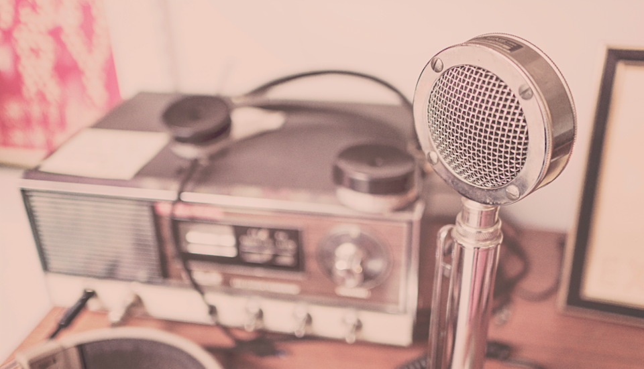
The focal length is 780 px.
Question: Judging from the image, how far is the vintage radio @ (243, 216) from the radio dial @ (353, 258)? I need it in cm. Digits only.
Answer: 8.7

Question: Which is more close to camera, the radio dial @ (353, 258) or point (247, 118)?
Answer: radio dial @ (353, 258)

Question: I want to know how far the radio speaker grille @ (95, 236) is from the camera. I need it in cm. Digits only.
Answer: 59.9

